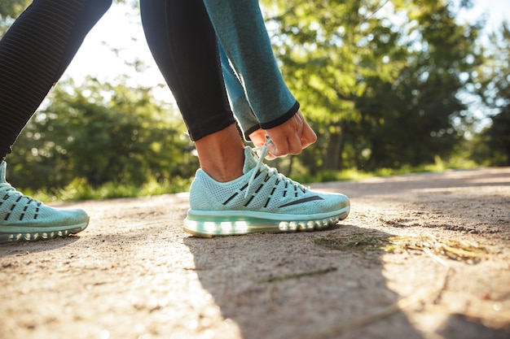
Whats the length of the mint green sneaker at (259, 203)
(A) 12.6 cm (B) 117.2 cm (C) 55.7 cm (D) 26.5 cm
=> D
